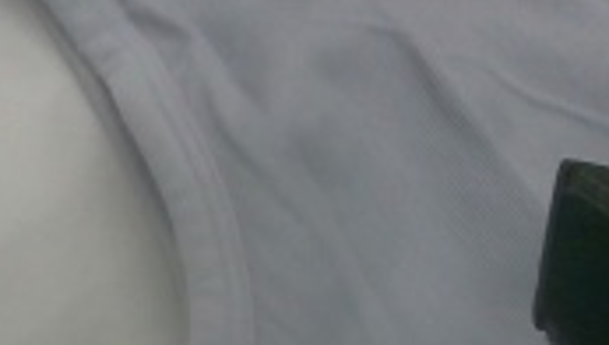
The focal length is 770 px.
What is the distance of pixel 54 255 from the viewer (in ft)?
0.518

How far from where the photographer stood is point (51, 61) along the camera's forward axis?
18.1 cm

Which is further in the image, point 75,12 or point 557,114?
point 557,114

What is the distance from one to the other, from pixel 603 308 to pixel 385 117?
127mm

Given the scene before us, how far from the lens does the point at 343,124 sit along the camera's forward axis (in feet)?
0.678

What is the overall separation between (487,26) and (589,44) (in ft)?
0.119

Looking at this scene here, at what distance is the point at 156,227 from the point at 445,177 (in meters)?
0.080

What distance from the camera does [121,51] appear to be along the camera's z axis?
188 mm

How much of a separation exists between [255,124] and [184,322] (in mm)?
56

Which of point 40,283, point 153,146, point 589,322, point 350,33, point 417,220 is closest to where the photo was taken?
point 589,322

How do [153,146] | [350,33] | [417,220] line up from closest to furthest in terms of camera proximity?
[153,146]
[417,220]
[350,33]

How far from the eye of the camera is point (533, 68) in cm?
24.6

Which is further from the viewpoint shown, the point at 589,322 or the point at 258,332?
the point at 258,332

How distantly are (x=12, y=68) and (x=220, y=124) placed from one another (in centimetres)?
5.3

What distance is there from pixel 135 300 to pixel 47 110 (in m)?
0.051

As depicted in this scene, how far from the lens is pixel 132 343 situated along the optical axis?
0.510ft

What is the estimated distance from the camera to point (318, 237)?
0.612 ft

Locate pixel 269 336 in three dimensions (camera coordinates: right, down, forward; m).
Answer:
(-0.008, 0.035, 0.168)

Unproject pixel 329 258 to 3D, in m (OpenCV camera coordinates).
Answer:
(0.005, 0.020, 0.185)

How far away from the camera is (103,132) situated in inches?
7.00

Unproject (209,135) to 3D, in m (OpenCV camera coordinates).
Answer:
(-0.024, -0.009, 0.188)

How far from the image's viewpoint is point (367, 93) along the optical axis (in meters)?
0.216
